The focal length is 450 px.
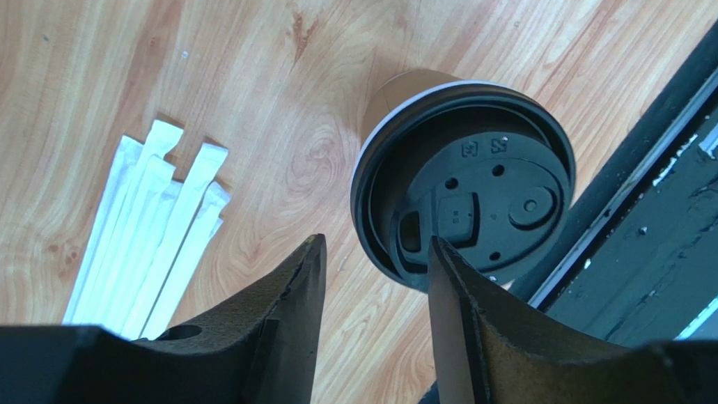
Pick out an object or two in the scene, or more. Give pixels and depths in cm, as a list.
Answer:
- round black plastic lid [466, 196]: 15.9 cm

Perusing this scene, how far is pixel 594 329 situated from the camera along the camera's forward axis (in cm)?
34.2

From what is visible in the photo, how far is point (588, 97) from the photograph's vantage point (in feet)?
0.858

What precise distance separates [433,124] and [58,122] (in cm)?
20.7

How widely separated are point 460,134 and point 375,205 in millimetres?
41

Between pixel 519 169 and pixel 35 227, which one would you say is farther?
pixel 35 227

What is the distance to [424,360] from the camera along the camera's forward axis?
1.141 ft

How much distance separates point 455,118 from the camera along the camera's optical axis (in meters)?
0.151

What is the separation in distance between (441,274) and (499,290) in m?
0.019

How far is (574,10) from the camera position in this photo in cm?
23.8

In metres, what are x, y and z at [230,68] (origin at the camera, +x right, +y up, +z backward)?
(-0.067, 0.070, -0.239)

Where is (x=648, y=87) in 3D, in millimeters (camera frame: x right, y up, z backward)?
(175, 69, -261)

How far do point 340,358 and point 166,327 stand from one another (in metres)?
0.123

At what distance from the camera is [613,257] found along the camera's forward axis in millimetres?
314

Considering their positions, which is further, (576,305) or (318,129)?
(576,305)

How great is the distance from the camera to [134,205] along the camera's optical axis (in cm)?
26.6

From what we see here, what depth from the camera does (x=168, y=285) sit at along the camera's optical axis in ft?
0.959
